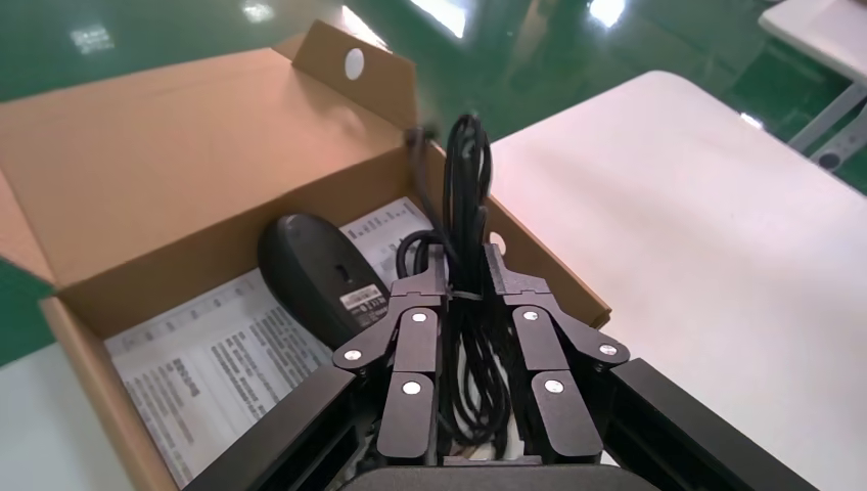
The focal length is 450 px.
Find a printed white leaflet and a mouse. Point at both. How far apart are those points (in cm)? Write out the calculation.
Printed white leaflet: at (203, 369), depth: about 24.6 cm
Mouse: at (312, 271), depth: about 24.8 cm
Gap in the image plane: about 8.1 cm
Depth gap = 24.8 - 24.6 = 0.2 cm
Total distance = sqrt(gap in the image plane^2 + depth gap^2) = sqrt(8.1^2 + 0.2^2) = 8.1 cm
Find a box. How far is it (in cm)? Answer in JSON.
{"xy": [174, 153], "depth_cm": 27.5}
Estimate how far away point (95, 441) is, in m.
0.219
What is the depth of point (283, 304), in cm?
25.5
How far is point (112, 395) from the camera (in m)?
0.197
